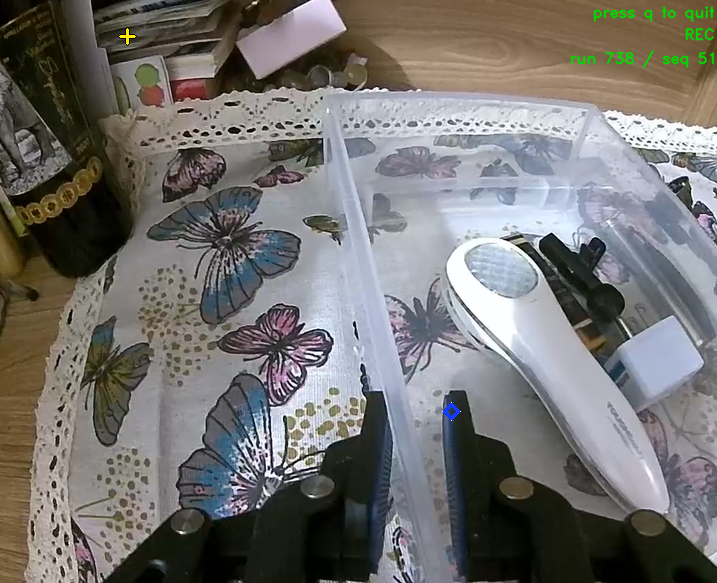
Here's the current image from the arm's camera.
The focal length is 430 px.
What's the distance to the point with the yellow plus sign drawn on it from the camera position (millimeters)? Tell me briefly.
Around 193 millimetres.
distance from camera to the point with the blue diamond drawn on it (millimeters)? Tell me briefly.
It's roughly 107 millimetres from the lens.
